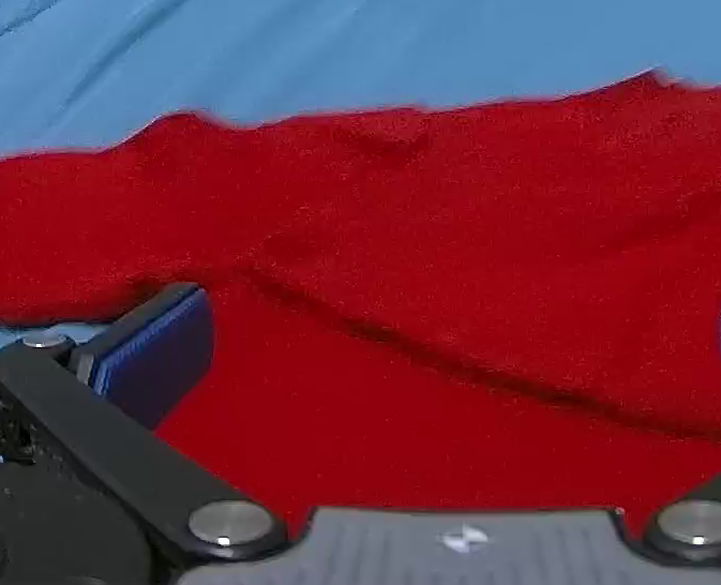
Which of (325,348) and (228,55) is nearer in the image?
(325,348)

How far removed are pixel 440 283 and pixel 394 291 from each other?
1.9 centimetres

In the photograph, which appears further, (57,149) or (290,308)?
(57,149)

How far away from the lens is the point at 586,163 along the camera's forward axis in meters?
0.37

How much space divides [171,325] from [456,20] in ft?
1.40

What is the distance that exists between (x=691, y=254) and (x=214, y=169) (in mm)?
239

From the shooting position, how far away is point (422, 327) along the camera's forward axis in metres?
0.31

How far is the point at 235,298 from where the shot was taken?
338mm

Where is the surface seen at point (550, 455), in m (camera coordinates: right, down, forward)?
(0.061, 0.056, 0.260)

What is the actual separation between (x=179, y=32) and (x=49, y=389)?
1.635ft

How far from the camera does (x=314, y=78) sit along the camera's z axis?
1.520 feet

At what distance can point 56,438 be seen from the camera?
0.08 meters

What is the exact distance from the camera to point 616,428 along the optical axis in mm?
262

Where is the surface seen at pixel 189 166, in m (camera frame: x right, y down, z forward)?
(-0.092, -0.064, 0.415)

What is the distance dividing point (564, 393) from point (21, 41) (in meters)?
0.50

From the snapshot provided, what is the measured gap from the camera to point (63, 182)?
1.378 feet

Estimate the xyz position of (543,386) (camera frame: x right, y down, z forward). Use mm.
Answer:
(64, 34, 279)

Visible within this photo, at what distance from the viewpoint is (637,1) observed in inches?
18.97

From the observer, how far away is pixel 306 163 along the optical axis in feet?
1.32

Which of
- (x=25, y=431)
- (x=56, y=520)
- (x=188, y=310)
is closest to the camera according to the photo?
(x=56, y=520)

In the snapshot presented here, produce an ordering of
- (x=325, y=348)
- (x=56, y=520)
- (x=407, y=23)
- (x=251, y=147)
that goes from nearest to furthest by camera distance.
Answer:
(x=56, y=520), (x=325, y=348), (x=251, y=147), (x=407, y=23)

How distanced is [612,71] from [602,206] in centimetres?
12.7

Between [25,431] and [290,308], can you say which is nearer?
[25,431]
